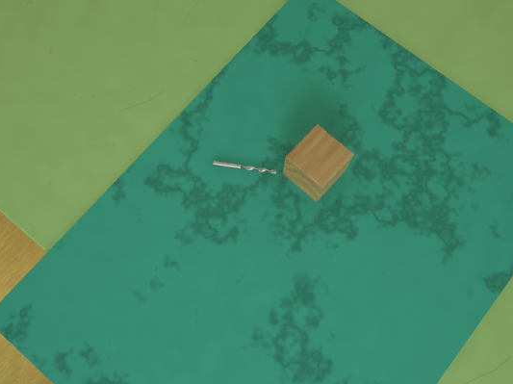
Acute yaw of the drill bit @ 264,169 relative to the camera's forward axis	82 deg
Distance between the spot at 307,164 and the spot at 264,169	51 mm
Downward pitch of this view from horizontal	72 deg
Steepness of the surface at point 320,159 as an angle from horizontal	0 deg
